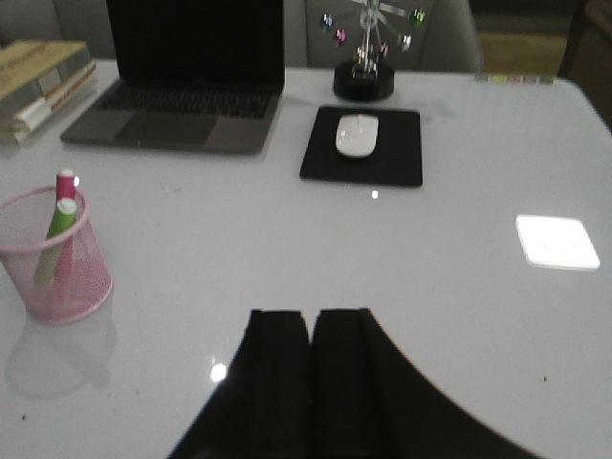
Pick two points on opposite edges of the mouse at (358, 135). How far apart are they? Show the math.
Physical size ≈ 5.8 cm
Opposite edges: (336, 135), (377, 135)
Size in pixels = 377 − 336 = 41 px
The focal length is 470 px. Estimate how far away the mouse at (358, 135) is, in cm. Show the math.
Depth = focal length × physical size / size in pixels = 470 × 5.8 / 41 = 66.5 cm
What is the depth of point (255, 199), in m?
0.602
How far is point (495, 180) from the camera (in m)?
0.628
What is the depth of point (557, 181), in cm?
62.4
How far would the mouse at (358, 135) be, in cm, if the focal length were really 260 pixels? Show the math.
Depth = focal length × physical size / size in pixels = 260 × 5.8 / 41 = 36.8 cm
